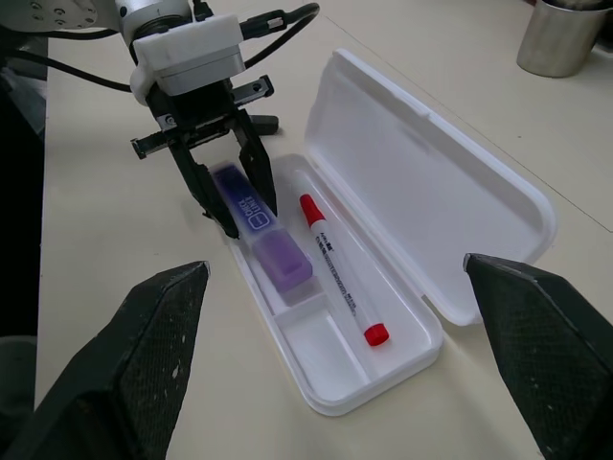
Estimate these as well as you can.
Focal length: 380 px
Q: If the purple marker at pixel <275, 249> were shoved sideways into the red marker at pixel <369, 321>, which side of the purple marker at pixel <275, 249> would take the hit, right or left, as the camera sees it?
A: right
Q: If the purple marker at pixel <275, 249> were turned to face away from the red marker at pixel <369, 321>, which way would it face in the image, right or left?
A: left
